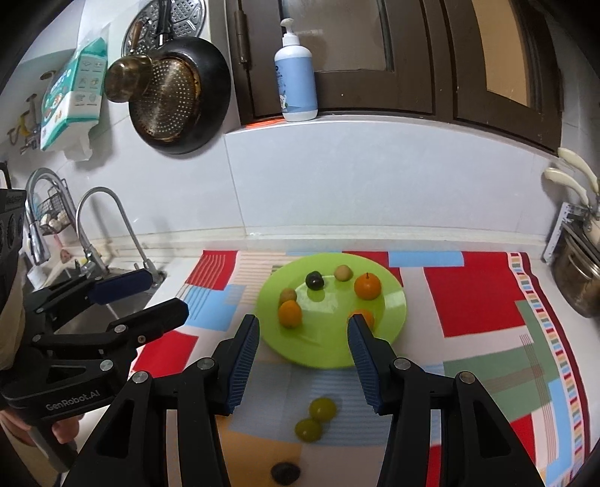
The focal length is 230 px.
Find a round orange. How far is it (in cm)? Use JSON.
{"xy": [367, 284], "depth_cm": 32.0}
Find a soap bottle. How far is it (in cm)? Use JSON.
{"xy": [294, 71], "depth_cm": 26.2}
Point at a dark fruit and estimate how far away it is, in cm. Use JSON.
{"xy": [315, 283], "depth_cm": 35.2}
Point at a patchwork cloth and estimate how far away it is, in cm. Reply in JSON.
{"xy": [480, 313], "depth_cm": 27.8}
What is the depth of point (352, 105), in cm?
33.5
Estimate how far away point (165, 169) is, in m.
0.382
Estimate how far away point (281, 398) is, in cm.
23.1
